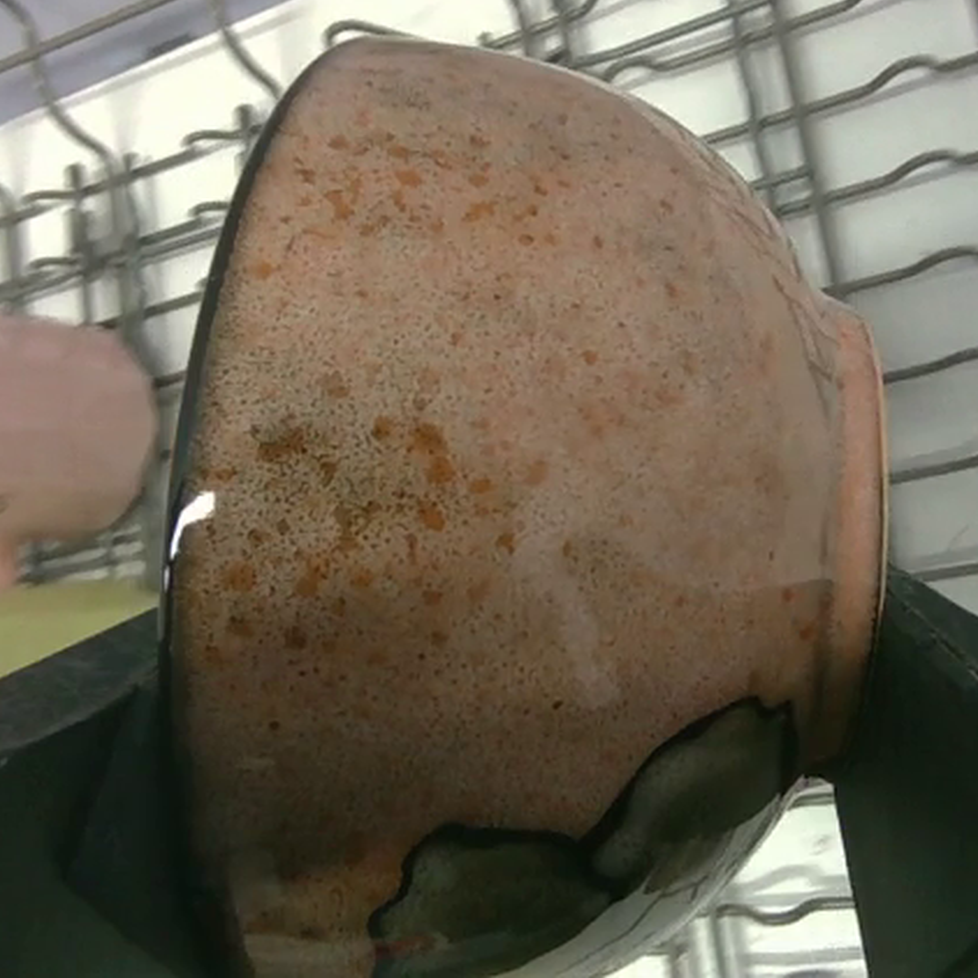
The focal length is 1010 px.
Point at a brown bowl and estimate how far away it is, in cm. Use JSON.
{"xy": [524, 582], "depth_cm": 8.7}
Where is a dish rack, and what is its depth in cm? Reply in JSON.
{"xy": [918, 33], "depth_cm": 30.3}
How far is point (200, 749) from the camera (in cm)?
8.4
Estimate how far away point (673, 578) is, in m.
0.09
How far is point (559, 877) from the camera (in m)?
0.09
